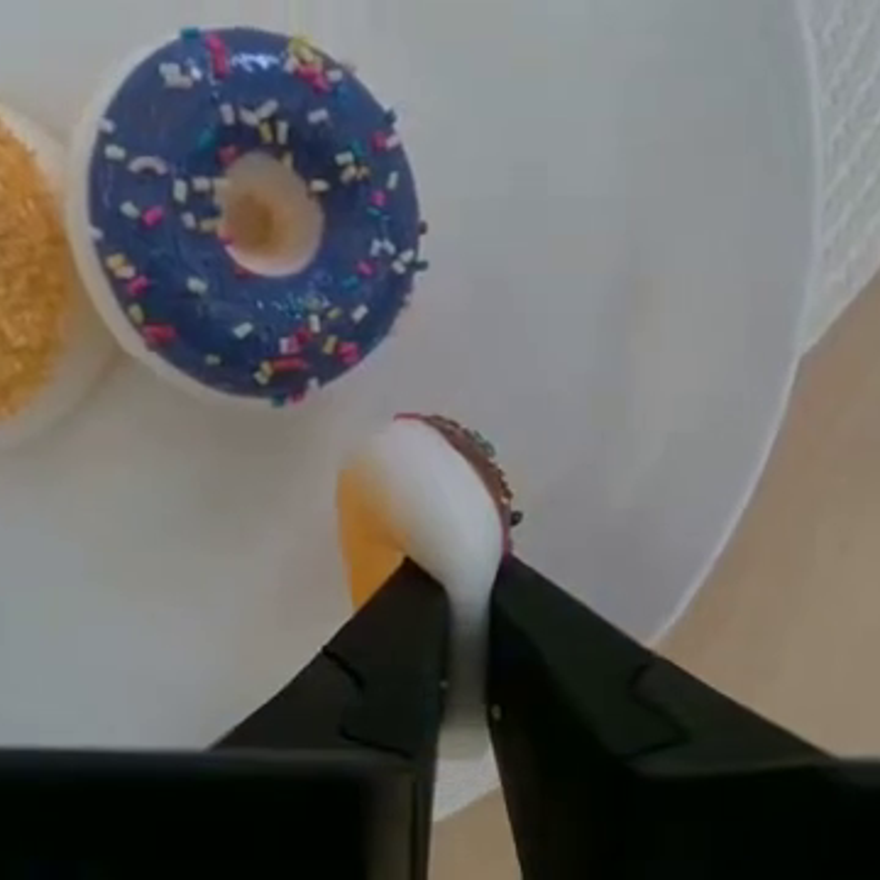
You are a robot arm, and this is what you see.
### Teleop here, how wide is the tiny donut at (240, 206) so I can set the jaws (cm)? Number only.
4.5

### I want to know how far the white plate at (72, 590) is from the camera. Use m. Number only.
0.127

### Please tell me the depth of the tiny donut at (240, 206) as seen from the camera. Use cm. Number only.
10.0

